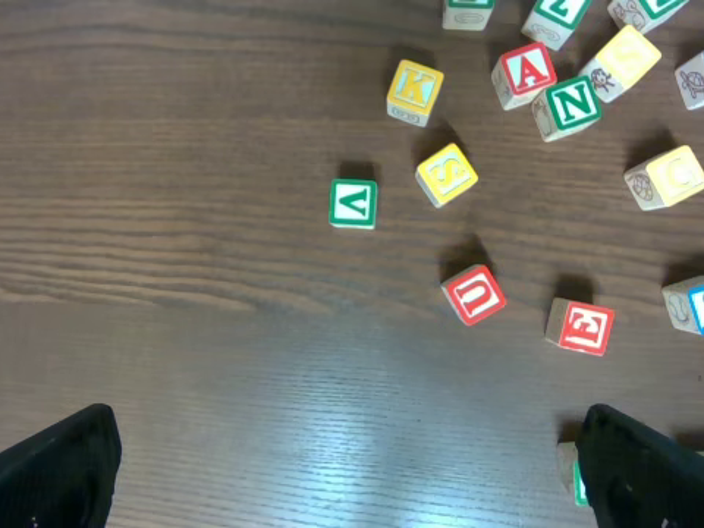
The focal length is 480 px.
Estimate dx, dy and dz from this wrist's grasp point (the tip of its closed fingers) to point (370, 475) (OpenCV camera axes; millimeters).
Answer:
(16, 122, 253)

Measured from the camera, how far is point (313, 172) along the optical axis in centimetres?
35.1

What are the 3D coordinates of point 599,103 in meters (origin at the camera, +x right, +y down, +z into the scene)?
(0.173, -0.112, 0.334)

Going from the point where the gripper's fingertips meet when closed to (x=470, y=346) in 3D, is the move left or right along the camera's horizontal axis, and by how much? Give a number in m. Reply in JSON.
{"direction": "right", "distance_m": 0.087}

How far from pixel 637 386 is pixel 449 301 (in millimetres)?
143

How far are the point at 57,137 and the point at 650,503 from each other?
1.396 feet

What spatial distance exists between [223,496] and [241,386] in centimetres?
8.5

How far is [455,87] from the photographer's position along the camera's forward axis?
0.343 meters

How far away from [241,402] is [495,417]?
186 millimetres

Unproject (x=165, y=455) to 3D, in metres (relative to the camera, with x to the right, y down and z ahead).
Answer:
(-0.143, 0.147, 0.360)

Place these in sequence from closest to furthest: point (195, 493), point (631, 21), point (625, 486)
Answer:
point (625, 486) → point (631, 21) → point (195, 493)

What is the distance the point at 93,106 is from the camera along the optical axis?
1.194 ft

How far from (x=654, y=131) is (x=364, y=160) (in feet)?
0.667

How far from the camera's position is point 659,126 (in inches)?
13.09

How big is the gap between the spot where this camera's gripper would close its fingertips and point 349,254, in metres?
0.257

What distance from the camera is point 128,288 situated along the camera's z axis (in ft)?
1.188

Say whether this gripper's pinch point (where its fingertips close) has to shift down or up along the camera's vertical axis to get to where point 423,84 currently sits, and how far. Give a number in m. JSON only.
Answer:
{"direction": "up", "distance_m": 0.152}

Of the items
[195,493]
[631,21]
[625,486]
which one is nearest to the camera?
[625,486]

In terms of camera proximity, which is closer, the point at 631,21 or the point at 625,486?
the point at 625,486

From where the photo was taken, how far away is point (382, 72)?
0.347 metres

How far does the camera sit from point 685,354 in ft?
1.088

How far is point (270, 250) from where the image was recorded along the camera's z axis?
1.160ft

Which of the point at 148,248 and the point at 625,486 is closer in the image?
the point at 625,486

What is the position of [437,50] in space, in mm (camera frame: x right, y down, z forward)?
(62, -154, 344)

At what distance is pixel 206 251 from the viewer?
357 mm

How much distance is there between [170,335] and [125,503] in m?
0.137

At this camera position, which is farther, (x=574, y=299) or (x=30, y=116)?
(x=30, y=116)
